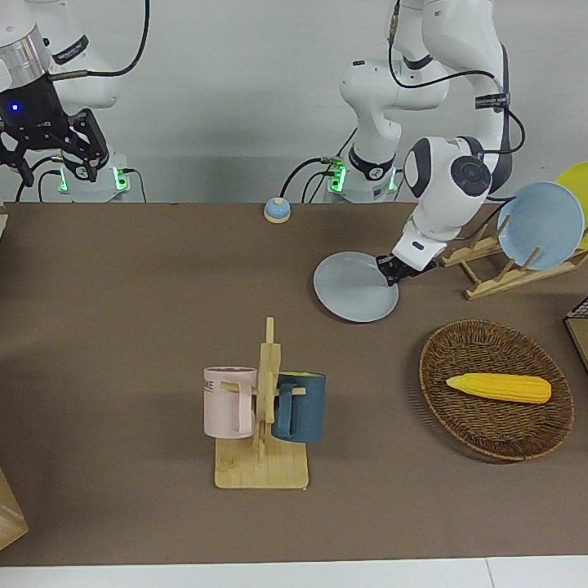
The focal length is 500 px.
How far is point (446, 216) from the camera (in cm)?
84.0
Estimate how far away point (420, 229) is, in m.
0.900
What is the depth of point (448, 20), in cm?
81.1
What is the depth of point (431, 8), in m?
0.830
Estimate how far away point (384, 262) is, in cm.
102.3
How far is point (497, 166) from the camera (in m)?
0.872
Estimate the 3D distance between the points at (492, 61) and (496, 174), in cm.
18.6
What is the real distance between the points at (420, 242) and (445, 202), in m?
0.100
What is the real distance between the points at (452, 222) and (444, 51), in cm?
28.9
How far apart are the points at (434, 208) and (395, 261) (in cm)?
18.1
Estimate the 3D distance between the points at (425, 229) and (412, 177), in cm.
9.5
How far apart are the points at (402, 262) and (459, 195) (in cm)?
23.6
